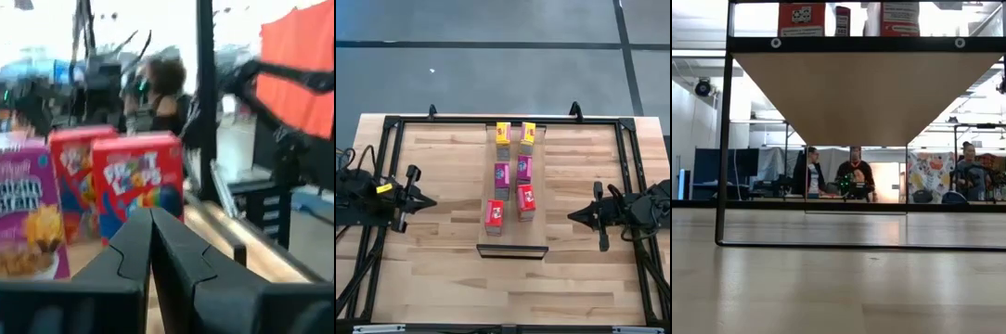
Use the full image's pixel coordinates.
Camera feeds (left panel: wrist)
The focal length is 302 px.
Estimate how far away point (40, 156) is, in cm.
25.7
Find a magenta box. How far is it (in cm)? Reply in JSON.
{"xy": [13, 218], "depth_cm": 26.3}
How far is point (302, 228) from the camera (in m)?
2.84
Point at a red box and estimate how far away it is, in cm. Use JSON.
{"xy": [137, 176], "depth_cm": 25.2}
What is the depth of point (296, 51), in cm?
343.5
